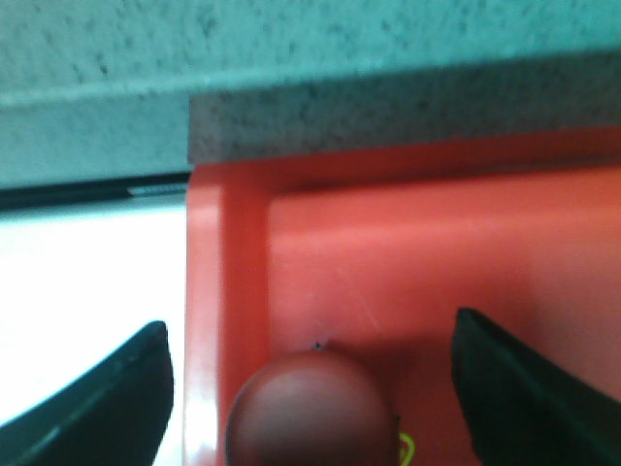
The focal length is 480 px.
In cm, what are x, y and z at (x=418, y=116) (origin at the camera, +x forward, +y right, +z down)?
(12.3, 2.9, -2.7)

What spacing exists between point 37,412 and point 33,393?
12.9cm

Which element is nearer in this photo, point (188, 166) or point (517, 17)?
point (517, 17)

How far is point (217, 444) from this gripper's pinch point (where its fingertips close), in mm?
54

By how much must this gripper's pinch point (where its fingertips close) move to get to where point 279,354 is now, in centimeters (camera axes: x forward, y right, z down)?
(5.9, -1.3, 1.7)

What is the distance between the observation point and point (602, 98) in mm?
120

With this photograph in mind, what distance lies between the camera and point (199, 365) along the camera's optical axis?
0.152 m

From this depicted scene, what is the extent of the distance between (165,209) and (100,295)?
0.140 feet

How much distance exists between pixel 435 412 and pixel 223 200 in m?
0.103

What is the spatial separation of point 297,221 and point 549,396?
0.403 ft

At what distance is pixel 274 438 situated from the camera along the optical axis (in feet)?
0.322

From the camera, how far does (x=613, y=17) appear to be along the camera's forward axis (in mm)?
101

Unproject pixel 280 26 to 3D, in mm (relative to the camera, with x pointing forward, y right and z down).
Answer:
(107, -6, -43)

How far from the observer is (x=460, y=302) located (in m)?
0.175

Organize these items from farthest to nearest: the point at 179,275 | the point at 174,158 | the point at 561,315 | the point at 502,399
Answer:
1. the point at 179,275
2. the point at 561,315
3. the point at 174,158
4. the point at 502,399

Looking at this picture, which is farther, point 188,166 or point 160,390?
point 188,166

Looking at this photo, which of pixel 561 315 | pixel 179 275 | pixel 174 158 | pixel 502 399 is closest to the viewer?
pixel 502 399

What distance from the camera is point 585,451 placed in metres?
0.065

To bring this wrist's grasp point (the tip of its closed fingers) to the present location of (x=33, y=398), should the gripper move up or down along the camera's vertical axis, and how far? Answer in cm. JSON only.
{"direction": "down", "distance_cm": 3.6}

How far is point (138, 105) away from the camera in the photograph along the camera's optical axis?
0.364 ft

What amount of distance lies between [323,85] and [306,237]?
3.47 inches

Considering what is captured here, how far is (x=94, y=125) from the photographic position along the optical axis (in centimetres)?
11.9

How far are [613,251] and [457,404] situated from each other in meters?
0.080

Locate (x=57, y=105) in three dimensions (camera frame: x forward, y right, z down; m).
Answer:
(0.109, -0.057, -0.026)

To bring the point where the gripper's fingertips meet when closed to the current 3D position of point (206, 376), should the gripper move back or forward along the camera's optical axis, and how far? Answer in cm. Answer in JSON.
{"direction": "forward", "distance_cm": 3.4}

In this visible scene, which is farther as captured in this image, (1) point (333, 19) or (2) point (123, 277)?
(2) point (123, 277)

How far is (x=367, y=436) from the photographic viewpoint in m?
0.097
